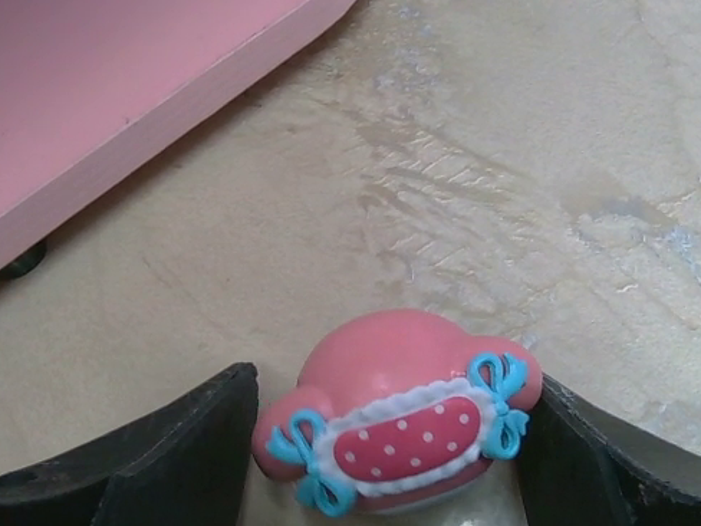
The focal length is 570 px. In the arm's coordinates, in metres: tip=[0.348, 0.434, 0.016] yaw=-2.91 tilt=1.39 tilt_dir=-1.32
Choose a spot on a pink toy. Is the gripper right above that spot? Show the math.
Pink toy: pixel (405, 403)
Where the gripper would land: (378, 375)
Offset right in the image ≈ 0.009 m
Offset up in the image ≈ -0.024 m
Image right, in the arm's axes = (cos(yaw), sin(yaw)) = (cos(-2.91), sin(-2.91)) = (-0.973, -0.230)
Image up, in the arm's axes = (-sin(yaw), cos(yaw)) = (0.230, -0.973)
Move = offset right × image right + offset up × image up = 0.009 × (-0.973, -0.230) + (-0.024) × (0.230, -0.973) = (-0.014, 0.021) m
Target = tip + move = (0.348, 0.434) + (-0.014, 0.021) = (0.334, 0.455) m
Length of the move = √((-0.014)² + 0.021²) = 0.025 m
Lined up (within 0.02 m)? 0.025 ≥ 0.02, so no
